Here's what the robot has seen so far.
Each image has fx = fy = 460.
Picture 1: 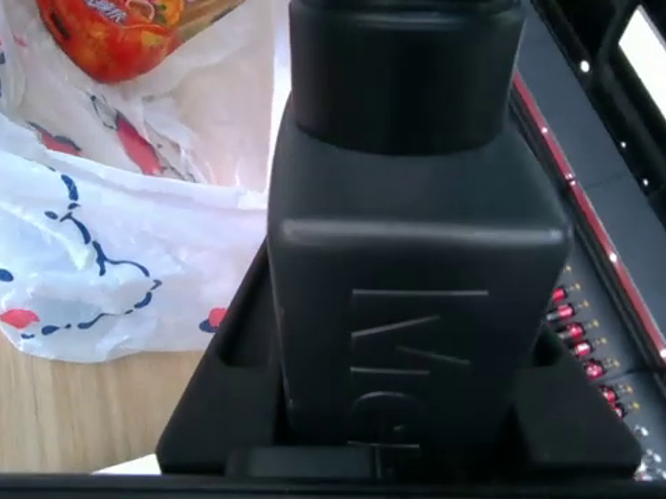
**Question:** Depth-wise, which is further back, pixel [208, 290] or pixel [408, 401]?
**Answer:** pixel [208, 290]

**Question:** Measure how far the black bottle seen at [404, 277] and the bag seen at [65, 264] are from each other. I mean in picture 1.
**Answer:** around 12.6 centimeters

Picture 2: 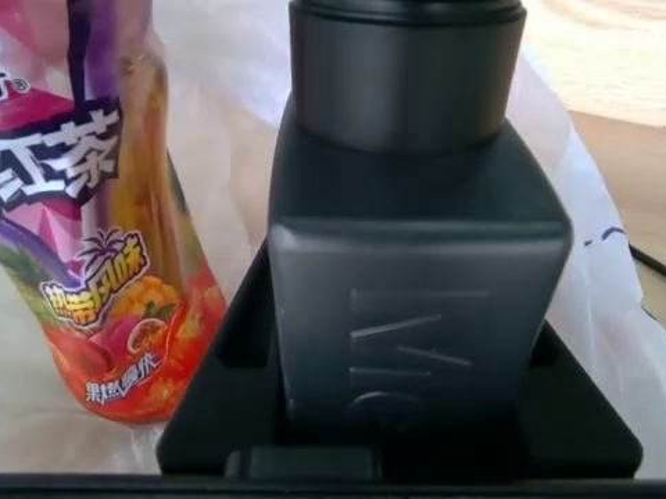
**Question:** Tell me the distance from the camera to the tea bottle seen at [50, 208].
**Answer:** around 10.6 centimeters

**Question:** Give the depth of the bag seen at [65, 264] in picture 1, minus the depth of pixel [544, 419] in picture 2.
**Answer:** 7.2 centimeters

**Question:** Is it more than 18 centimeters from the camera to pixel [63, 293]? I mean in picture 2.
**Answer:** no

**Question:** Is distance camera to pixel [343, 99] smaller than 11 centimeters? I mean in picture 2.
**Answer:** yes

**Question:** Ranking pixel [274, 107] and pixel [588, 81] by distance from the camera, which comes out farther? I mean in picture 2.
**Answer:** pixel [588, 81]

